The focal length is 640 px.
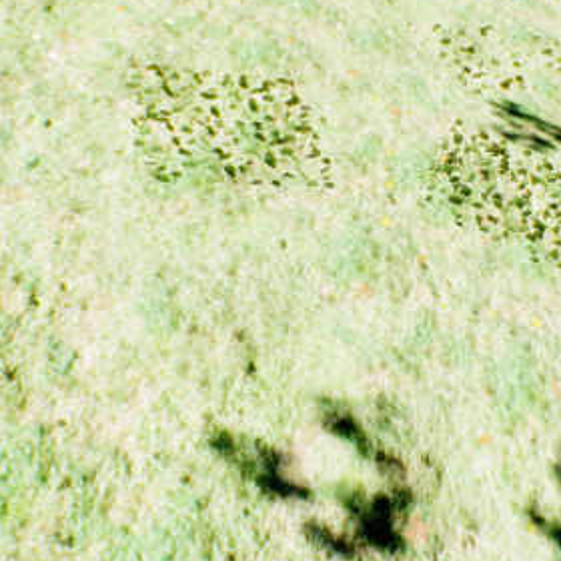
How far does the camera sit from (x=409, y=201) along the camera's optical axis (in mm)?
5394

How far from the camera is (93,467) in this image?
362 cm

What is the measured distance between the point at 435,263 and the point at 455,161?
4.44ft

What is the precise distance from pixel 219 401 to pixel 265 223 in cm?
148

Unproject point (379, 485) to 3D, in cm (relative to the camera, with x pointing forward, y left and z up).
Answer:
(380, -59, -116)

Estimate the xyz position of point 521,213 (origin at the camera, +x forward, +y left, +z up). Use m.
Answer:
(5.56, -2.21, 0.61)

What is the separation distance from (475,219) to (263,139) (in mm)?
1969

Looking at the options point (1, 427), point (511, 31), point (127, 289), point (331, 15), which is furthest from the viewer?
point (511, 31)

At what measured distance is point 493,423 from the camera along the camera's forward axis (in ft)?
13.7

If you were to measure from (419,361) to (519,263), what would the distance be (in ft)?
4.93

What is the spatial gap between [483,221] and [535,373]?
1.51 metres

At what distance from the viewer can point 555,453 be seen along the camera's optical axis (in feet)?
13.5

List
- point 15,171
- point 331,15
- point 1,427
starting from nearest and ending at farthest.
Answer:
point 1,427 < point 15,171 < point 331,15

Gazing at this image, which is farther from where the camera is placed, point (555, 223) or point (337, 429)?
point (555, 223)

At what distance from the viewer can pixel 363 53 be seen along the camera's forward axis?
678 cm

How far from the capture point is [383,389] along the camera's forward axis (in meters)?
4.20

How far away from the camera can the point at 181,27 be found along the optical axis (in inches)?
248

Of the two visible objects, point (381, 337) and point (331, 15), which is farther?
point (331, 15)

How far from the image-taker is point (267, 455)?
3802 mm

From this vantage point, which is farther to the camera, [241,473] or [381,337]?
[381,337]

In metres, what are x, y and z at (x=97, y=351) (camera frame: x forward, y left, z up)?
(4.01, 1.01, -0.38)

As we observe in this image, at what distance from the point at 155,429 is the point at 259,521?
0.75 metres

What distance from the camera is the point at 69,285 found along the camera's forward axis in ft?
13.9
